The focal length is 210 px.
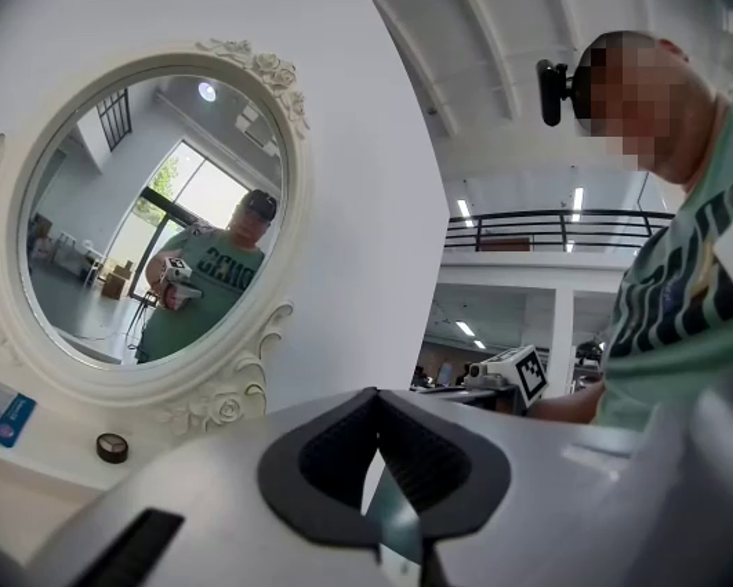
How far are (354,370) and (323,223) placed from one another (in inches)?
17.09

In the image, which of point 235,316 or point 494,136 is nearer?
point 235,316

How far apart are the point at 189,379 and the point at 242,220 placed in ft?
0.962

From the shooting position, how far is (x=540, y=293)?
229.2 cm

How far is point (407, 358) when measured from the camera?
0.910 m

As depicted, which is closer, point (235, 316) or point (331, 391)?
point (235, 316)

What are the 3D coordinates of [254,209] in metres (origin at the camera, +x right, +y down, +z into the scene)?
(-0.218, -0.163, 0.362)

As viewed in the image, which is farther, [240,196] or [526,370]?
[240,196]

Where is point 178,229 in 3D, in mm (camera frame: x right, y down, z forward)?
(-319, -106, 277)

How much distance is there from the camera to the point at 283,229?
0.385m

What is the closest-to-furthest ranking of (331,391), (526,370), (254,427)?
(254,427) < (526,370) < (331,391)

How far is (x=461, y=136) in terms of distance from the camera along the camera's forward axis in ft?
12.289

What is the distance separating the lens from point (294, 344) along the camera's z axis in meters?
0.455

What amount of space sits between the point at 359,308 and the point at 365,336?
0.096 m

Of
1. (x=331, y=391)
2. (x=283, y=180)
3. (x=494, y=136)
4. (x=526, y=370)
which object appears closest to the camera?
(x=526, y=370)

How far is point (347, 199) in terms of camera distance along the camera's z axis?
0.536 metres

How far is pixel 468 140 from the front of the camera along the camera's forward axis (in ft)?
12.299

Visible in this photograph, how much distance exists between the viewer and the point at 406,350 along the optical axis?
889mm

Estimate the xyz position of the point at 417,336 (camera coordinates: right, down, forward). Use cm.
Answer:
(24.5, 20.7, 97.5)

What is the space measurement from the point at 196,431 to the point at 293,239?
0.403 meters

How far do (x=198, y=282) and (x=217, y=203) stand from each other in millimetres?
147

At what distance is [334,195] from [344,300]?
0.915 ft

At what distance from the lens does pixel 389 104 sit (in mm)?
647
